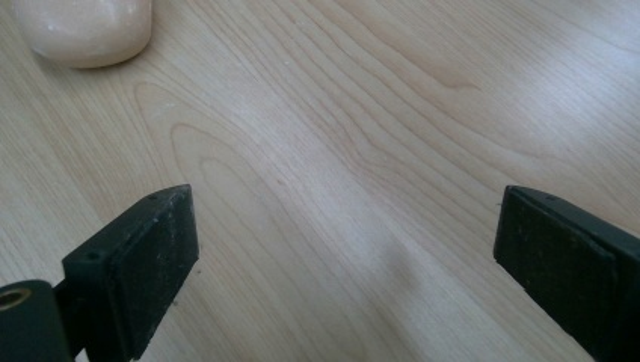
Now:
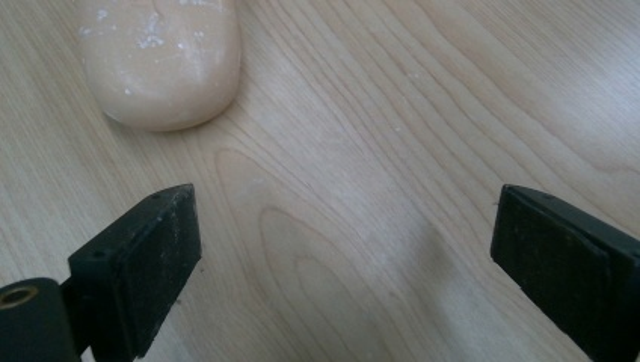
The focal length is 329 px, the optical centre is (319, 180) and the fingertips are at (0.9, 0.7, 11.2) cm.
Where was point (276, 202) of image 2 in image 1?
[186, 120]
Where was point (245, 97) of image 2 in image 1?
[159, 43]
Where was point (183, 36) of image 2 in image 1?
out of view
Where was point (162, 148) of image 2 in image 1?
[88, 84]
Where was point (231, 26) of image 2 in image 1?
out of view
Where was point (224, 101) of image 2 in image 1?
[137, 41]
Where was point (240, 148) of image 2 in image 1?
[156, 82]
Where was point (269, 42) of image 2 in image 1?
[181, 2]
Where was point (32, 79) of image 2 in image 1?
out of view
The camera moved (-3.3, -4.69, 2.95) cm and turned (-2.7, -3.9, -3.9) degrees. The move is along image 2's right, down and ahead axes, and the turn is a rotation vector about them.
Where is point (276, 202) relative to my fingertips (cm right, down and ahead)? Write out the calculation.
Match in image 1: (186, 120)
Lens distortion: small
With the camera's turn undone = (186, 120) rotated by (2.7, 3.9, 3.9) degrees = (215, 97)
Parallax in y = 97 - 202 = -105 px
Pixels from centre = 97 - 180 = -83 px
Depth = (focal length * move down - pixels from centre * move ahead) / parallax = (329 * (-4.69) - (-83) * 2.95) / (-105) = (-1543.01 - (-244.85)) / (-105) = -1298.16 / (-105) = 12.4 cm
Right of the camera = (x - centre x) * depth / focal length = (276 - 319) * 12.4 / 329 = -1.6 cm
Down from the camera = (y - centre y) * depth / focal length = (202 - 180) * 12.4 / 329 = 0.8 cm
From the fingertips = (right, down, depth) - fingertips = (-1.6, 0.8, 12.4) - (0.9, 0.7, 11.2) = (-2.5, 0.1, 1.2) cm
Between the fingers? maybe
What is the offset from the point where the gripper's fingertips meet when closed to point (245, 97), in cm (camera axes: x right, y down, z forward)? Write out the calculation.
Match in image 1: (159, 43)
Lens distortion: small
With the camera's turn undone = (159, 43) rotated by (2.7, 3.9, 3.9) degrees = (193, 19)
Parallax in y = 19 - 97 = -78 px
Pixels from centre = 19 - 180 = -161 px
Depth = (focal length * move down - pixels from centre * move ahead) / parallax = (329 * (-4.69) - (-161) * 2.95) / (-78) = (-1543.01 - (-474.95)) / (-78) = -1068.06 / (-78) = 13.7 cm
Right of the camera = (x - centre x) * depth / focal length = (245 - 319) * 13.7 / 329 = -3.1 cm
Down from the camera = (y - centre y) * depth / focal length = (97 - 180) * 13.7 / 329 = -3.5 cm
From the fingertips = (right, down, depth) - fingertips = (-3.1, -3.5, 13.7) - (0.9, 0.7, 11.2) = (-4.0, -4.2, 2.5) cm
Between the fingers? no
